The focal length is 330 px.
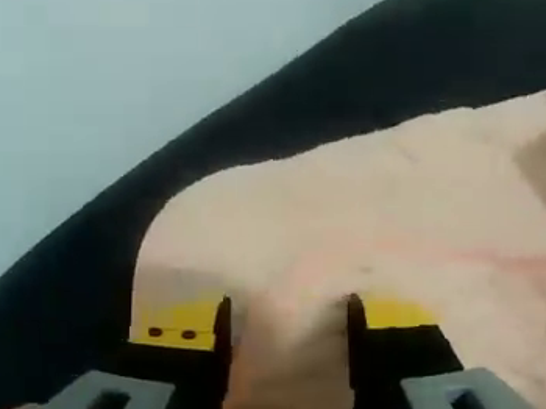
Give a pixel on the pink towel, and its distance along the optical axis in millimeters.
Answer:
(476,230), 129 millimeters

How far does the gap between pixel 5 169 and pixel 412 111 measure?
0.250 m

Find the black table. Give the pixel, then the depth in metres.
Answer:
(397, 81), 0.212 metres

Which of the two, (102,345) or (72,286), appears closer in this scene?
(102,345)

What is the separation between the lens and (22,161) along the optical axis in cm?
15.3

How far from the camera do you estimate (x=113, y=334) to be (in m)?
0.130

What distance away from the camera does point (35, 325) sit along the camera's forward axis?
138 mm

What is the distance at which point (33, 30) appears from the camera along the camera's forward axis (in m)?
0.126

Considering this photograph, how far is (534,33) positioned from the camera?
21.9 centimetres

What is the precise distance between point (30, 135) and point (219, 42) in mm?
149

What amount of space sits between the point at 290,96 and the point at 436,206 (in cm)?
13.6

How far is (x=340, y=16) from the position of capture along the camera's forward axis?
0.999ft

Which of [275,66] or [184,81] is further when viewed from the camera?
[275,66]

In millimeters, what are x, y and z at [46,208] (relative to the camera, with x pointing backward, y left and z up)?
(-177, 146, -8)

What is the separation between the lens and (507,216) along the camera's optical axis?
0.417ft

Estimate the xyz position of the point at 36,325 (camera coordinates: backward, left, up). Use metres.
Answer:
(-0.138, 0.127, -0.072)

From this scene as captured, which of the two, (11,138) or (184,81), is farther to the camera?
(184,81)

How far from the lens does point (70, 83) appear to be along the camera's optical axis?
15.8cm

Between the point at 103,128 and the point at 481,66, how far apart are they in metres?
0.276
